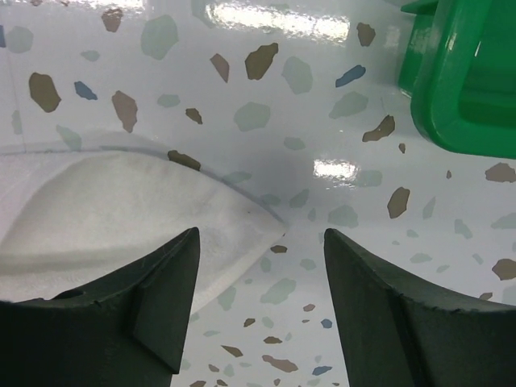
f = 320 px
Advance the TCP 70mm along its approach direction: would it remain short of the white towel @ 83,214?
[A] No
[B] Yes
[A] No

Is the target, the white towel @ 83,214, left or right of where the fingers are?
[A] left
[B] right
[A] left

